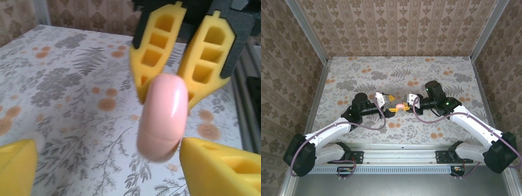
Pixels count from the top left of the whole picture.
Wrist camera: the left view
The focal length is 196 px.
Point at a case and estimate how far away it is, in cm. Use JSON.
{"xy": [162, 115], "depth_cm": 9.0}
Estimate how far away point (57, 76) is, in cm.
51.9
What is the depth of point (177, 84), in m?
0.099
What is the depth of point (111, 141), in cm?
35.0
